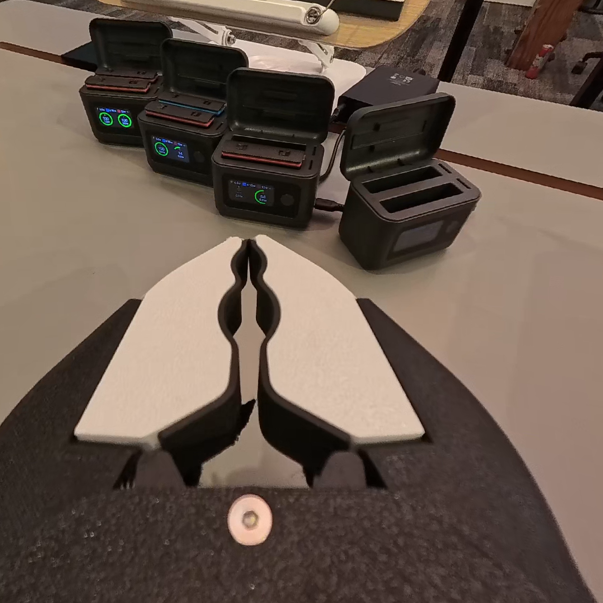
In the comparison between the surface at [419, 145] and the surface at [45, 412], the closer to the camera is the surface at [45, 412].
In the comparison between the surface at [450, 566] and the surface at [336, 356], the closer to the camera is the surface at [450, 566].
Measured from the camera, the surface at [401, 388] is 3.1 inches away.
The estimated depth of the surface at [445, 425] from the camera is 2.9 inches.
